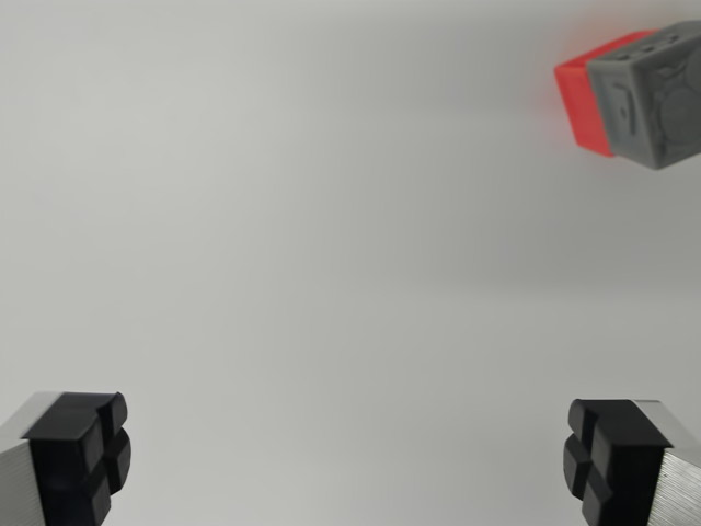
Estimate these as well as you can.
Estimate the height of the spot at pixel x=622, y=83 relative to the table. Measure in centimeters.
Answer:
9.3
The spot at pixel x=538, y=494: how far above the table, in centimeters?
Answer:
0.0
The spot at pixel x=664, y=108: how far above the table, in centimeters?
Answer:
10.3
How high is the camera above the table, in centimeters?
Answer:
38.0
